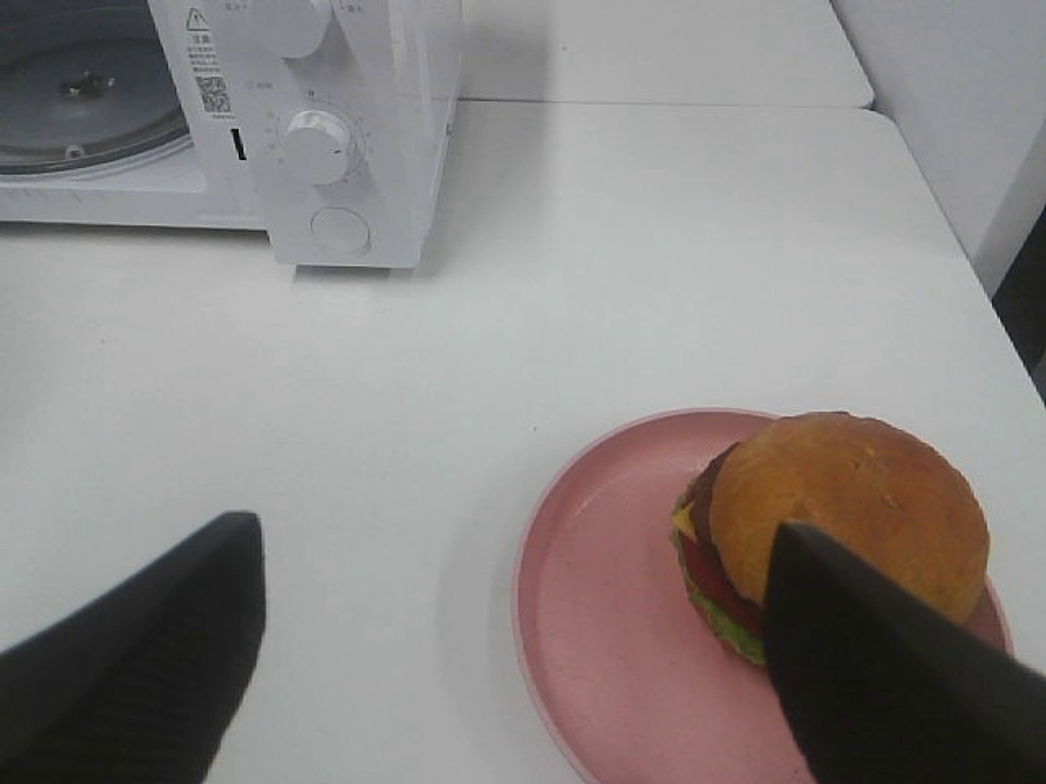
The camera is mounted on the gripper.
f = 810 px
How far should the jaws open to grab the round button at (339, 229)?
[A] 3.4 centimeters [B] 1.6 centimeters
A
